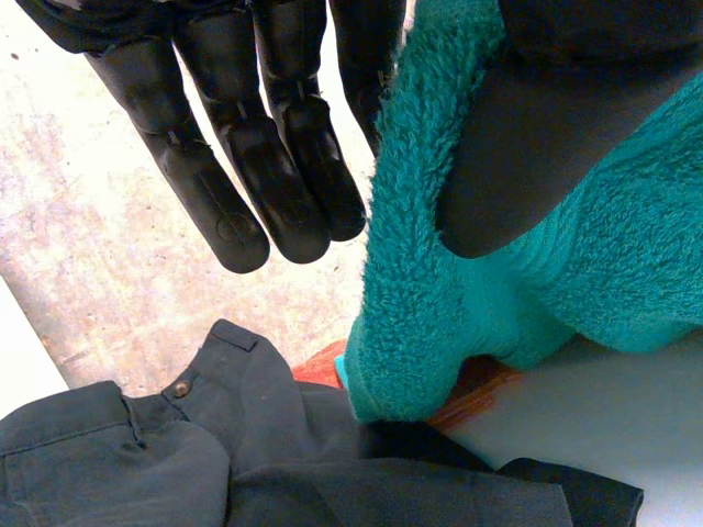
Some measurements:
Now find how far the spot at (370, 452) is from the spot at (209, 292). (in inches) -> 14.3 inches
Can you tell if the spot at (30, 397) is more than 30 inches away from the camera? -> no
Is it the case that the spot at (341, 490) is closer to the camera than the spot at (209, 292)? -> yes
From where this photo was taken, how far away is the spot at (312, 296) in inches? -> 22.8 inches
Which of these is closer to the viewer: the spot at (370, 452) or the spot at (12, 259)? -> the spot at (370, 452)
